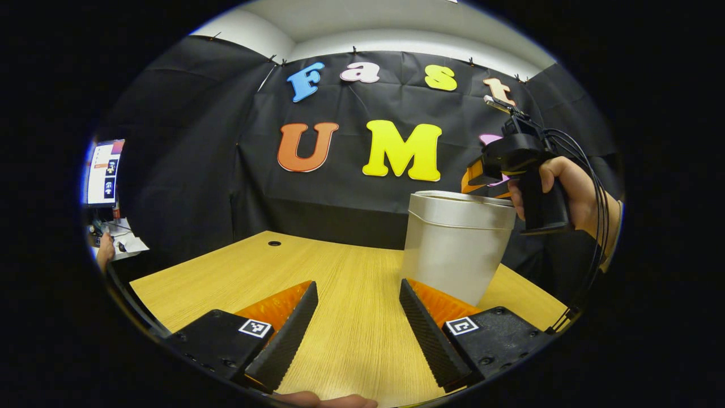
### I want to know how far pixel (401, 228) is from the camera. Give it in inches.
29.7 in

### Does pixel (216, 180) lie farther from the camera than the table at pixel (340, 283)?
yes

### Which is closest to the camera between pixel (347, 212) and pixel (315, 323)?
pixel (315, 323)

### What depth does the camera see pixel (299, 123) at? Give it in inches.
30.6 in

### Depth estimate for pixel (376, 238), please. Give it in inches.
30.1 in

